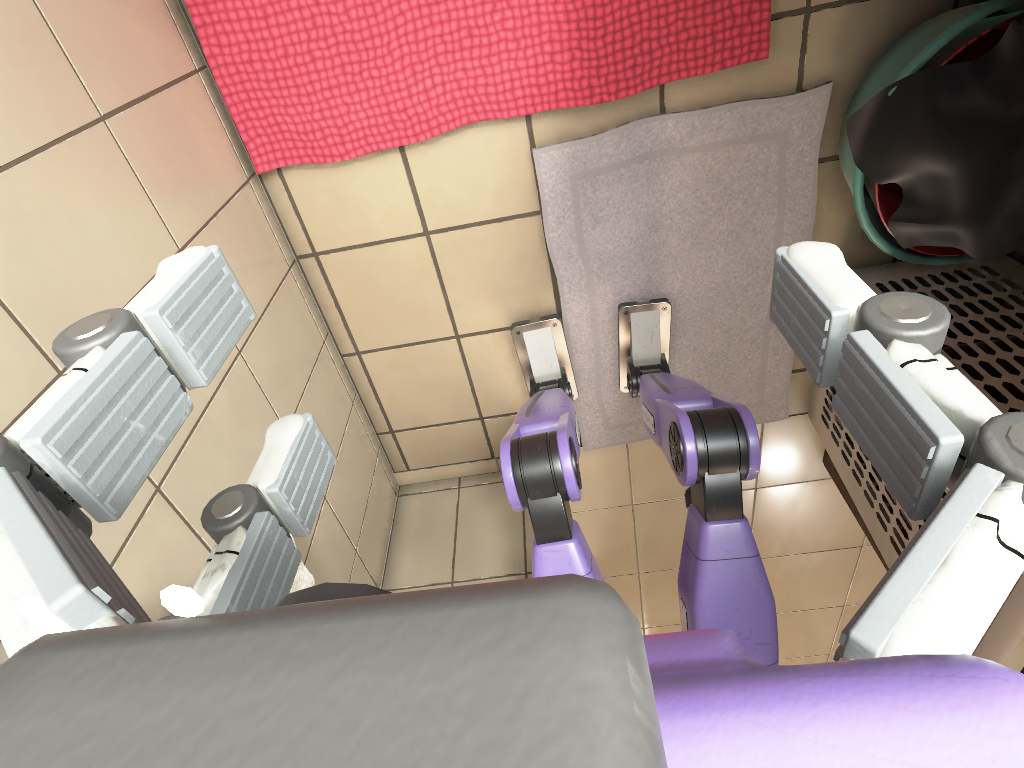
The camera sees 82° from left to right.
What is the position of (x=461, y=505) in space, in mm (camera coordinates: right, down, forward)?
(-114, 275, 1326)

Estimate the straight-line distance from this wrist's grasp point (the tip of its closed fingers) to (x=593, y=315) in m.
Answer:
0.98

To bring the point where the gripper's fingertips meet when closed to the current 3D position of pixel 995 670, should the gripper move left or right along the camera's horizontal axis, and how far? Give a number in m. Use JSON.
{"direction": "right", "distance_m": 0.031}

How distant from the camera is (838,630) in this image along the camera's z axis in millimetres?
1872

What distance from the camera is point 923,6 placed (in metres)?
0.82

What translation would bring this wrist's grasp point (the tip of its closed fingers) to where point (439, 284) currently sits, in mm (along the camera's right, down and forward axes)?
(-134, -168, 923)

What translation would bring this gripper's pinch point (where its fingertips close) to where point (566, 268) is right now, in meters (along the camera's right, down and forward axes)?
(0.096, -0.192, 0.896)

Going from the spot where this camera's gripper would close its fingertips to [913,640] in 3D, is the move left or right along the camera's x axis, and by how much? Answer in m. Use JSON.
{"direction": "right", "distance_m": 0.045}

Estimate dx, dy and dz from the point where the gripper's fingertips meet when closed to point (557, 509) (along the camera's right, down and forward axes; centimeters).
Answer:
(5.4, 16.9, 56.3)

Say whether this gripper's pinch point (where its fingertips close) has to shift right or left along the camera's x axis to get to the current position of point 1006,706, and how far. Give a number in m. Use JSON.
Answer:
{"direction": "right", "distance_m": 0.029}

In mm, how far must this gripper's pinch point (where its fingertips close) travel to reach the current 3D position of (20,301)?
543

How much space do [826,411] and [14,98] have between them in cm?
139.3

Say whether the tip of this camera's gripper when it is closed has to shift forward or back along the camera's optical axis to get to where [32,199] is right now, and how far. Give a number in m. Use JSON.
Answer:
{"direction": "forward", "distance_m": 0.370}

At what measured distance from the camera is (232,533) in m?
0.14

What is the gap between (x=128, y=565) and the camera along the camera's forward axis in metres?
0.57

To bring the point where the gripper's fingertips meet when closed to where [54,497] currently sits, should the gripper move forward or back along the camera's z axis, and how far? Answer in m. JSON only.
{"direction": "back", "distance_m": 0.060}

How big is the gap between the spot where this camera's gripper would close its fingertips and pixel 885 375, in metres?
0.08

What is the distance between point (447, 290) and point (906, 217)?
2.377 ft

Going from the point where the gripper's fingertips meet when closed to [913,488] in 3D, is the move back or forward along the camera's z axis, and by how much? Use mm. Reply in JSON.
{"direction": "back", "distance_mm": 57}

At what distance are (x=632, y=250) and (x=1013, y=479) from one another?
995mm
